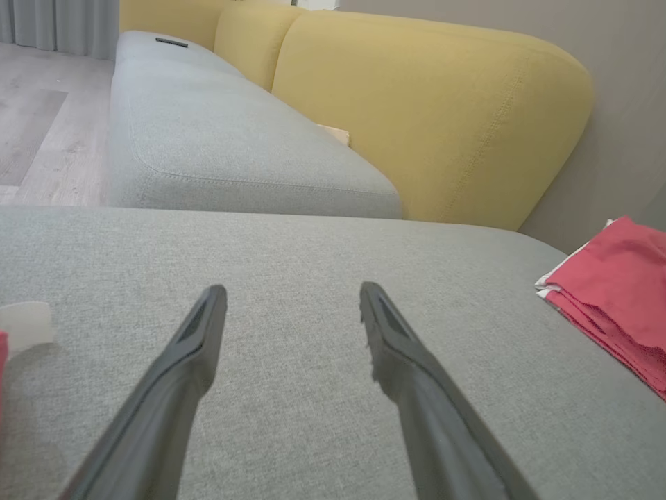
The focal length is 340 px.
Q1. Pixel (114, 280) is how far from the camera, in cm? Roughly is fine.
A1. 21 cm

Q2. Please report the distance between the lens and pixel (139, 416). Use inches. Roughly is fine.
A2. 2 in

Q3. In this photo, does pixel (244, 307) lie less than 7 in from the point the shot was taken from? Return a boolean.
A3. False

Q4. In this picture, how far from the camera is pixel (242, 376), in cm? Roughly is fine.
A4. 18 cm

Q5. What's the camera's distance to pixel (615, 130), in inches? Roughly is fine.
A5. 30 in

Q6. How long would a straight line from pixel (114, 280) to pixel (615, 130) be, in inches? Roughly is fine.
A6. 38 in

